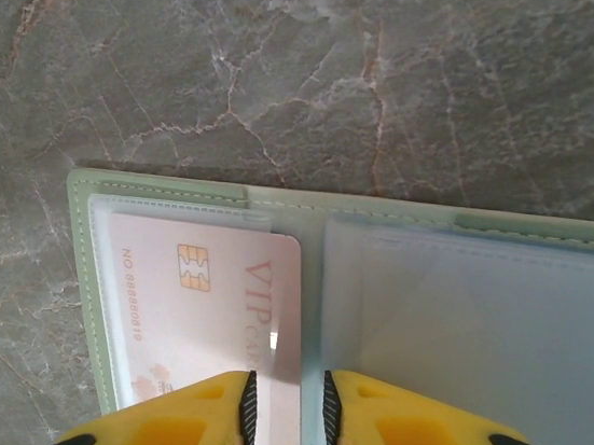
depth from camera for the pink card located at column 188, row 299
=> 106 mm
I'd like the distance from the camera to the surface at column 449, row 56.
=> 73 mm
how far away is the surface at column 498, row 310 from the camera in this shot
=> 78 mm
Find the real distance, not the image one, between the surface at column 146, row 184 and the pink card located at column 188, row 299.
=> 31 mm
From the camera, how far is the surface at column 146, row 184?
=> 108 mm
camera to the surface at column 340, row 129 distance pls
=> 85 mm
